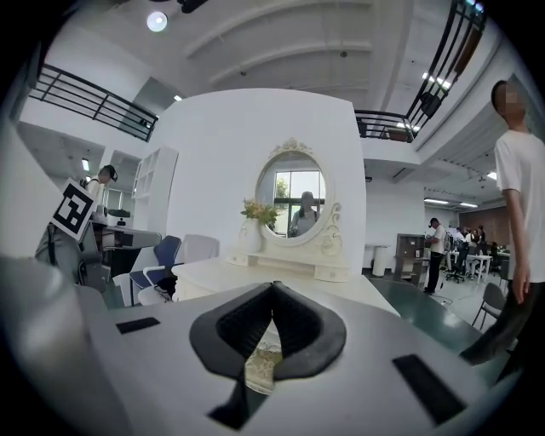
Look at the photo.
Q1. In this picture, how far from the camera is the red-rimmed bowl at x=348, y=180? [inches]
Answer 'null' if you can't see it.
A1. null

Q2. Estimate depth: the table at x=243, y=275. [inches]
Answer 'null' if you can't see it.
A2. 23.4 inches.

